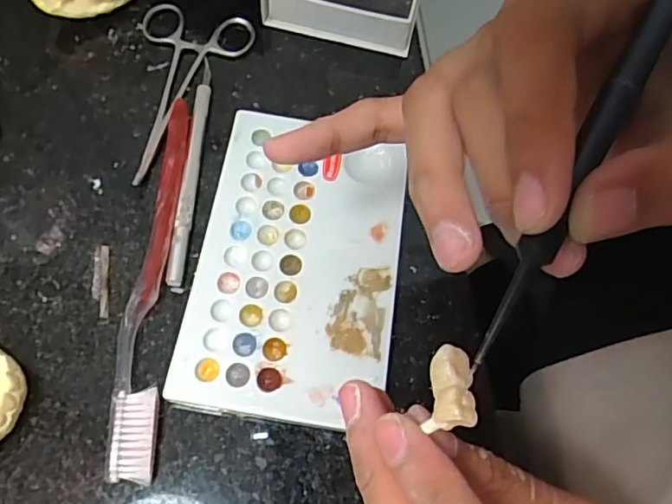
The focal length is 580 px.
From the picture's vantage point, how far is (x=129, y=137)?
0.309 meters

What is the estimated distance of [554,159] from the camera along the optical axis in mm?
123

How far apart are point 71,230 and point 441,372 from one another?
21.9 centimetres

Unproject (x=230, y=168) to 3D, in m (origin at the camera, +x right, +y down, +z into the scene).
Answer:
(-0.054, -0.043, 0.293)

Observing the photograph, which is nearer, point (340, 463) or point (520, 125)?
point (520, 125)

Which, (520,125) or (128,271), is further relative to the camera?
(128,271)

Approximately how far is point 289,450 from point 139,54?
0.236m

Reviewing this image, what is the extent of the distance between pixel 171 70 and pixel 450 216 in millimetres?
248

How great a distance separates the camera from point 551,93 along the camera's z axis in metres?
0.123

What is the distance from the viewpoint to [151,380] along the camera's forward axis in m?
0.257

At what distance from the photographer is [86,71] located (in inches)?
12.76

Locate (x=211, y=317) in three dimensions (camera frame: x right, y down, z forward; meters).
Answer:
(-0.056, 0.029, 0.260)

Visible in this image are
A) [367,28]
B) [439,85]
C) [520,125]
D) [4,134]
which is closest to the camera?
[520,125]

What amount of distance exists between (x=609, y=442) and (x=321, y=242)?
0.530 feet

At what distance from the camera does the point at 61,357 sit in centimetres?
25.8

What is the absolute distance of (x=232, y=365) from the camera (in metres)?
0.252

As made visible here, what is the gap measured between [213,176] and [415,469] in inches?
8.33

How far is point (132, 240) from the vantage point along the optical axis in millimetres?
284

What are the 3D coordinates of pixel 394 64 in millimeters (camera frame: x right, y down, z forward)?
(35, -112, 344)

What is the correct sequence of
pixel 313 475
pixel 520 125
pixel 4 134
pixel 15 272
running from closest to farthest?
pixel 520 125
pixel 313 475
pixel 15 272
pixel 4 134

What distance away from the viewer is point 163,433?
0.814ft

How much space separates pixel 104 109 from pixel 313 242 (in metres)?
0.141

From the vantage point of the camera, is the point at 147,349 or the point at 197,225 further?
the point at 197,225
